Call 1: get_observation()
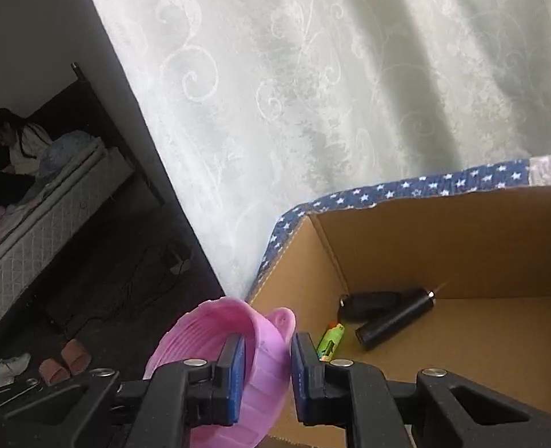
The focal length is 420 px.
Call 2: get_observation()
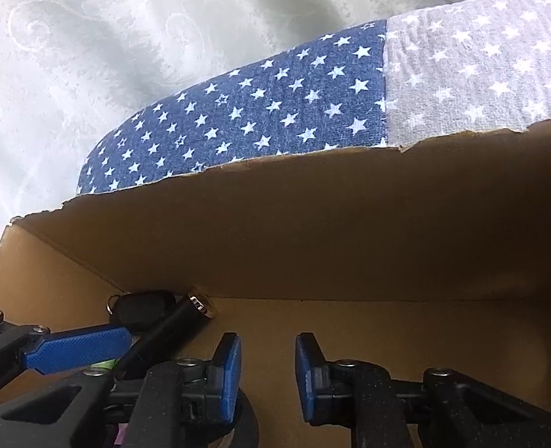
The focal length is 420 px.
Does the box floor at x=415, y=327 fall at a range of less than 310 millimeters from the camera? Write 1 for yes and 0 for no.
1
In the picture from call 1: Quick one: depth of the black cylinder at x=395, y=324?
346 millimeters
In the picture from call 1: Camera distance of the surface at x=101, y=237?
2050 millimeters
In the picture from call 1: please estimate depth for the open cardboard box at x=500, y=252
303 millimeters
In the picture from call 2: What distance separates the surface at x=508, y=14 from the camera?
251 millimeters
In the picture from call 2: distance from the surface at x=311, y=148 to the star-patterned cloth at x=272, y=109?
64 millimeters
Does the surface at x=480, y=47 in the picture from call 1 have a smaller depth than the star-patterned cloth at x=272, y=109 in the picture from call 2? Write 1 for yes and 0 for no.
0
